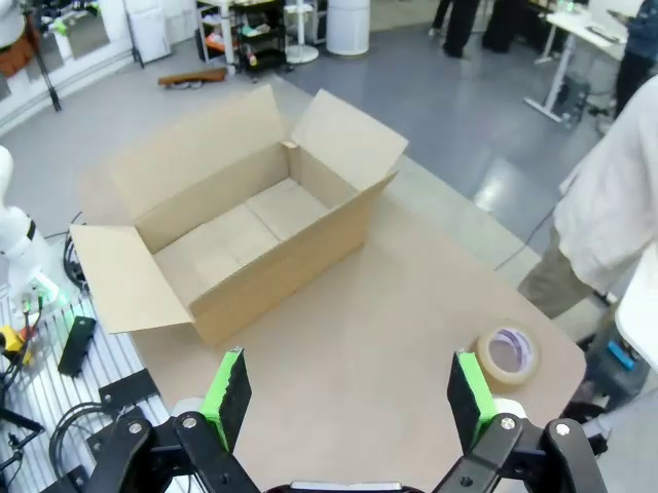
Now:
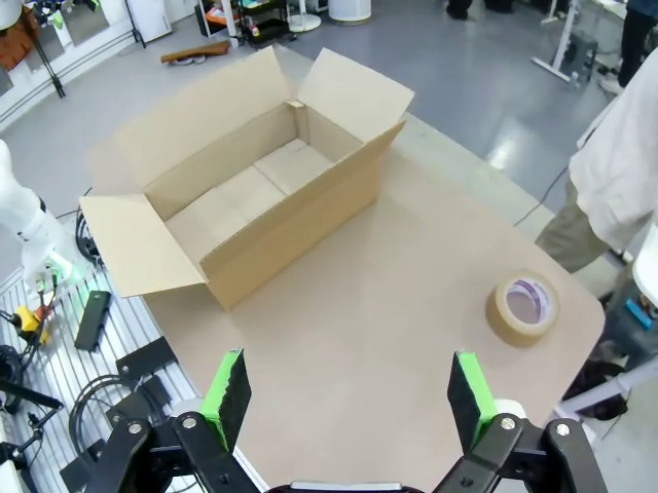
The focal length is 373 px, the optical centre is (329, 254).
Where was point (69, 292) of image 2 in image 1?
[54, 315]
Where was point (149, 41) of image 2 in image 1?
[148, 62]
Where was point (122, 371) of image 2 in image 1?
[105, 399]
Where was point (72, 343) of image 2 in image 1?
[55, 367]
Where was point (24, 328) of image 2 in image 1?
[8, 347]
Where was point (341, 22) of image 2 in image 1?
[338, 55]
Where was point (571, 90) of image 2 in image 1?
[561, 131]
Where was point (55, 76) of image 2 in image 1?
[52, 88]
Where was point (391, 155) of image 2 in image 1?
[381, 200]
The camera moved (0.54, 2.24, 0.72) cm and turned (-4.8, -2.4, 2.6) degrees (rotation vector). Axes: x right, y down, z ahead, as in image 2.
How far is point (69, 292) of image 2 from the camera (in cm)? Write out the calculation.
Match in image 1: (54, 315)
Lens distortion: too large to triangulate
Estimated depth ~ 78.6 cm
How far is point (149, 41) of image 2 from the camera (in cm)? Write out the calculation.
Match in image 1: (148, 62)
Lens distortion: too large to triangulate
Estimated depth ~ 325.8 cm
